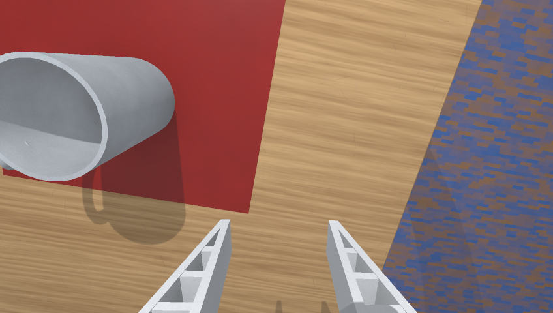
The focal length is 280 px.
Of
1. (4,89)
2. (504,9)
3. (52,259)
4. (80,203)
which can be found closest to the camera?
(4,89)

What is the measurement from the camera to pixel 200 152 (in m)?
0.284

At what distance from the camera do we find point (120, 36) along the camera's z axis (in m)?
0.250

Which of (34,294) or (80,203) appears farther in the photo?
(34,294)

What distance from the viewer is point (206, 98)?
10.54 inches

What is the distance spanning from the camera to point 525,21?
911 millimetres

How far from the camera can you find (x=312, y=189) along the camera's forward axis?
11.76 inches

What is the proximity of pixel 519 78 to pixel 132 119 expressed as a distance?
4.081 ft

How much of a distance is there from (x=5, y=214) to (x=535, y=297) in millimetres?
1847

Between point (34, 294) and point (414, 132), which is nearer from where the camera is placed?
point (414, 132)

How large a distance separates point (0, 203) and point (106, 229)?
0.112 m

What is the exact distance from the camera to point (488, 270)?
1218 mm

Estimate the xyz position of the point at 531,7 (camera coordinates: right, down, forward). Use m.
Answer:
(0.821, -0.479, 0.899)

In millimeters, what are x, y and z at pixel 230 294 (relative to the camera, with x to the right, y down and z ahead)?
(-56, 168, 341)

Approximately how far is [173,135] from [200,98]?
0.047 m

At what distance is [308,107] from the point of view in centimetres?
27.1

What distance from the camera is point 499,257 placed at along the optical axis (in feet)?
3.930
